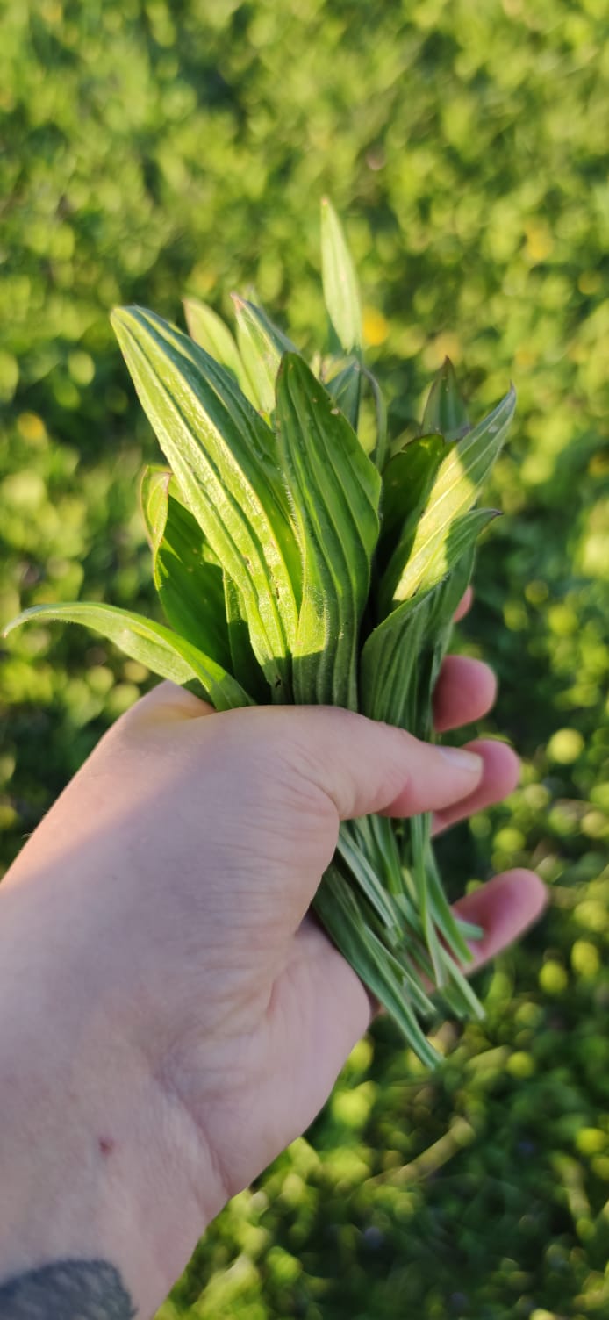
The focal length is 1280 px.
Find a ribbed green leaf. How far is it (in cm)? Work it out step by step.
Position in the image: (221, 477)
Endpoints: (144, 311), (290, 696)
Size in pixels = sqrt((290 - 144)^2 + (696 - 311)^2) = 412 px
Real size ≈ 9.8 cm
Distance = focal length * real size / size in pixels = 1280 * 9.8 / 412 = 30.4 cm
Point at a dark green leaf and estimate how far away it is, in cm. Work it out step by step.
Position in the image: (326, 531)
Endpoints: (297, 356), (340, 705)
Size in pixels = sqrt((340 - 297)^2 + (705 - 356)^2) = 352 px
Real size ≈ 8.2 cm
Distance = focal length * real size / size in pixels = 1280 * 8.2 / 352 = 29.8 cm
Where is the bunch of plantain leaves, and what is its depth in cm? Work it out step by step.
Position in the image: (310, 577)
Endpoints: (243, 300), (428, 1058)
Size in pixels = sqrt((428 - 243)^2 + (1058 - 300)^2) = 780 px
Real size ≈ 19.7 cm
Distance = focal length * real size / size in pixels = 1280 * 19.7 / 780 = 32.3 cm
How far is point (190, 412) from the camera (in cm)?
29.4
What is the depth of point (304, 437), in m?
0.286
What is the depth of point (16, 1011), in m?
0.292
